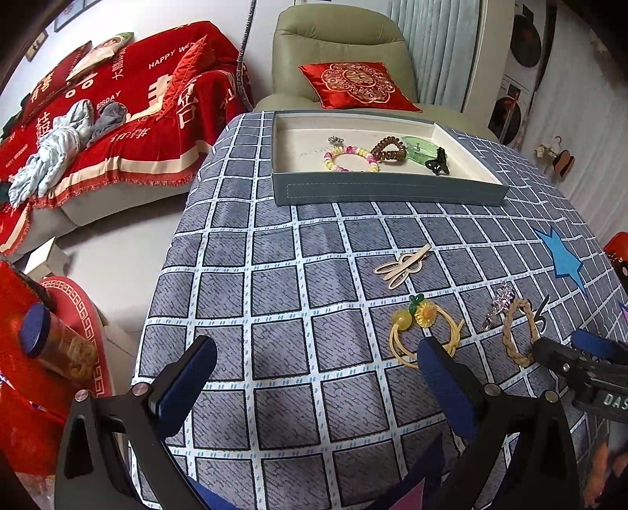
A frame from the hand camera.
The depth of the cream hair clip at <402, 265> is 7.0 inches.
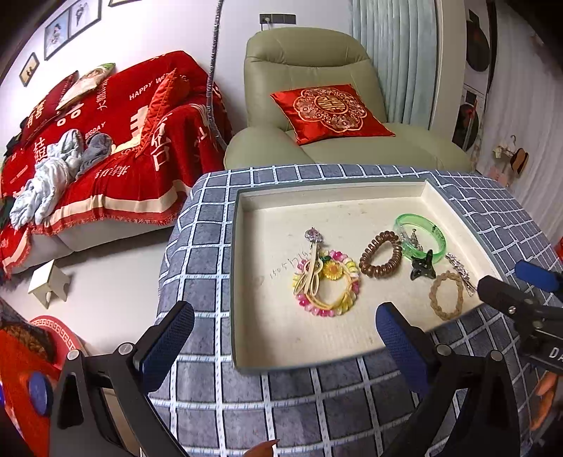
The depth of the red blanket at <126, 163> is 27.4 inches.
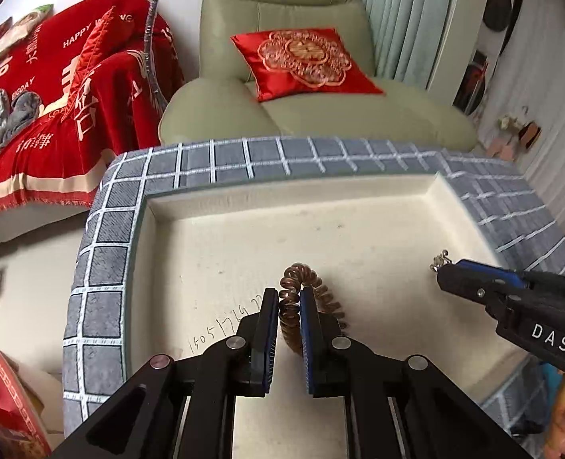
The depth of the cream tray at <215, 214> is 8.0 inches.
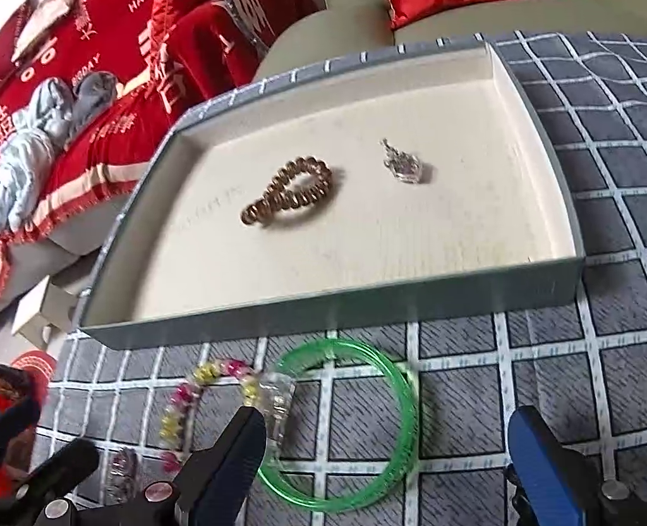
The depth of the shallow cream-lined tray at <332, 301> is 6.2 inches.
